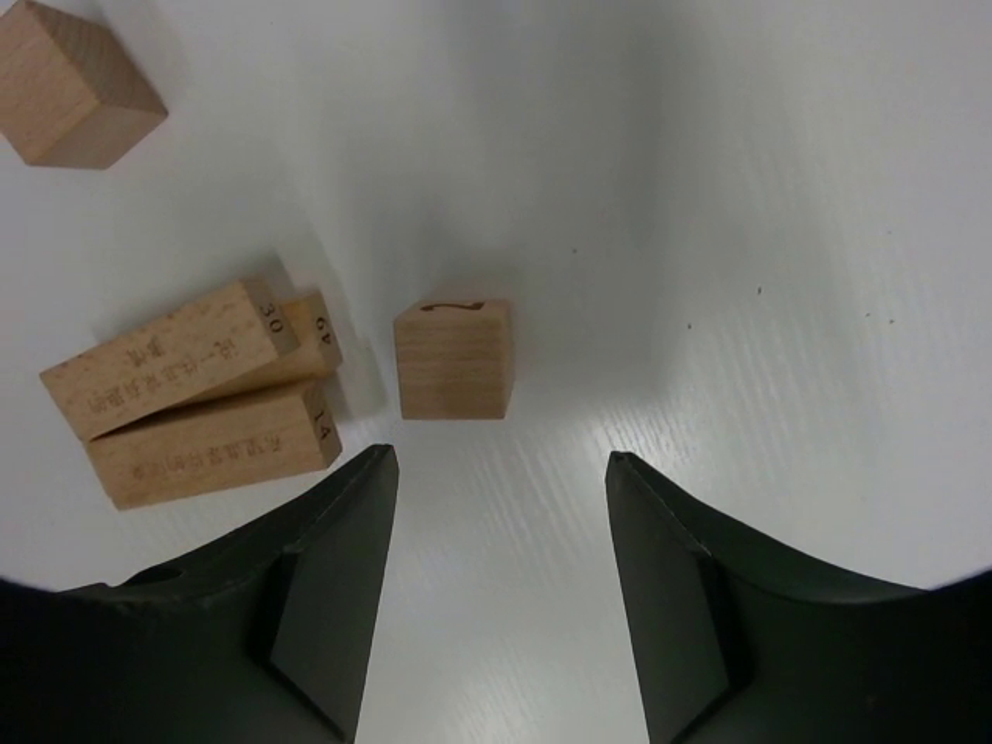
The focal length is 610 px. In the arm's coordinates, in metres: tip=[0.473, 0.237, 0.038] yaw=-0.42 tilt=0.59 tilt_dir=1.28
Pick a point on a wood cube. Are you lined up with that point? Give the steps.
Wood cube: at (453, 344)
Where the gripper would land: (510, 402)
Gap right in the picture: about -0.014 m
Gap up in the picture: about 0.026 m
Picture right, in the arm's axes = (cos(yaw), sin(yaw)) = (cos(-0.42), sin(-0.42)) = (0.913, -0.408)
Picture up, in the arm's axes = (-sin(yaw), cos(yaw)) = (0.408, 0.913)
Move = gap right * picture right + gap up * picture up = -0.014 * (0.913, -0.408) + 0.026 * (0.408, 0.913) = (-0.002, 0.029) m
Goal = tip + move = (0.473, 0.237) + (-0.002, 0.029) = (0.471, 0.266) m
Distance to move = sqrt((-0.002)^2 + 0.029^2) = 0.029 m
Lined up (within 0.02 m)? 0.029 >= 0.02, so no
